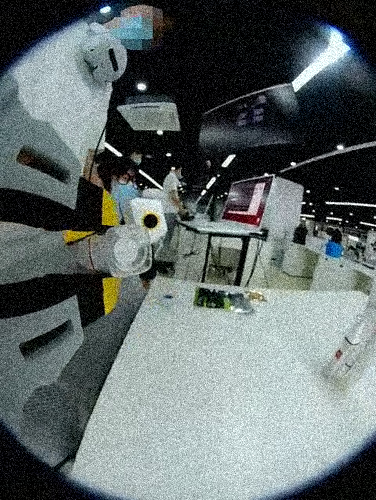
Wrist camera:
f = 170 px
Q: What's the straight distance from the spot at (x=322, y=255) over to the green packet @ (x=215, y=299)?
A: 112.6in
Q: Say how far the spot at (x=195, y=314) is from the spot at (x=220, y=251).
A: 83.5in
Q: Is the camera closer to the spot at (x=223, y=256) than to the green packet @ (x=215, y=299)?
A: No
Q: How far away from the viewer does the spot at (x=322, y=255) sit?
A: 87.4in
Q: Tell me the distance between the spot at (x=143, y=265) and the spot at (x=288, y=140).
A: 25.0in
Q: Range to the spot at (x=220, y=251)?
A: 95.2in
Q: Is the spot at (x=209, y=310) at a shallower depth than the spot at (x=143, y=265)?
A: No
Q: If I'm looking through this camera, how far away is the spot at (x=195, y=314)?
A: 13.6in
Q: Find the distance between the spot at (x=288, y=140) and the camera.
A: 16.3in
